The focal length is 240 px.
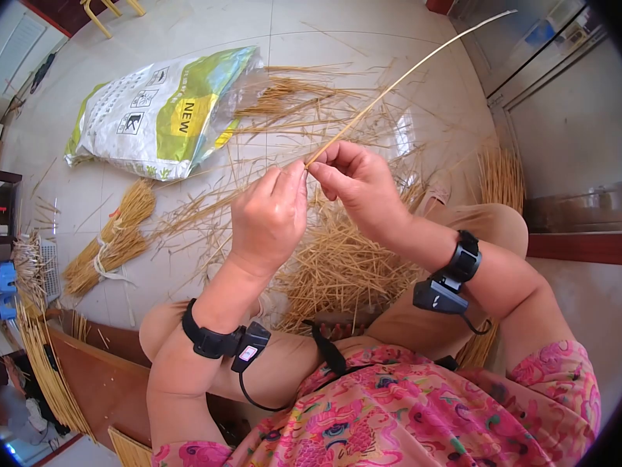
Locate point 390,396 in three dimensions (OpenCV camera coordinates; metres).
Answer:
(0.096, 0.193, 0.225)

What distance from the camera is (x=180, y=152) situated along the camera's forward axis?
649 millimetres

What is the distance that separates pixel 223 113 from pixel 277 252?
633 mm

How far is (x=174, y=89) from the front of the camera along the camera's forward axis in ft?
2.109

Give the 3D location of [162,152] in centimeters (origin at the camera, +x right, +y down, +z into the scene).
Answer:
(-48.1, -26.2, 63.7)

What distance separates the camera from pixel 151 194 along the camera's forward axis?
0.682 metres

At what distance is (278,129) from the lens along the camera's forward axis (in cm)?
71.8

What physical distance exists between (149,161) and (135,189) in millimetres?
128

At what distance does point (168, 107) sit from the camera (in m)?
0.619

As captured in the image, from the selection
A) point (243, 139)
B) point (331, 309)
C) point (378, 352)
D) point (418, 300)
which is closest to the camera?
point (418, 300)

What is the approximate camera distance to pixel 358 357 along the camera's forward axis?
36.7 cm

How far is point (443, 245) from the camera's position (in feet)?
0.735

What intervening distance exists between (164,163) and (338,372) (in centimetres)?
74.9

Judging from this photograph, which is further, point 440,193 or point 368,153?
point 440,193

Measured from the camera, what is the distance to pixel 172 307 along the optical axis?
313 mm

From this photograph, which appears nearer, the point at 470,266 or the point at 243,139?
the point at 470,266

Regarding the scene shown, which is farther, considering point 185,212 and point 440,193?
point 185,212

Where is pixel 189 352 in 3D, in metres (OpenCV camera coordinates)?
(-0.136, 0.138, 0.222)

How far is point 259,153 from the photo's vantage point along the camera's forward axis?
0.719 m

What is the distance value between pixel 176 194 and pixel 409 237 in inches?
30.11

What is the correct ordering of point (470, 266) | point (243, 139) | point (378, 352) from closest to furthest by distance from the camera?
point (470, 266), point (378, 352), point (243, 139)

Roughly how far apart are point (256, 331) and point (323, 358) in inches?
8.33

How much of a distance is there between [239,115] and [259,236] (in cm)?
65.8
